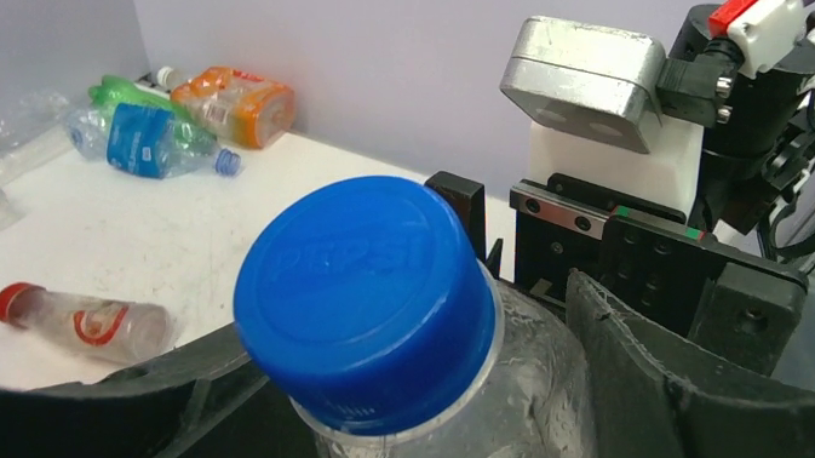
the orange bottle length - 0.223 m.
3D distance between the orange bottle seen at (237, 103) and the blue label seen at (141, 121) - 0.121 m.
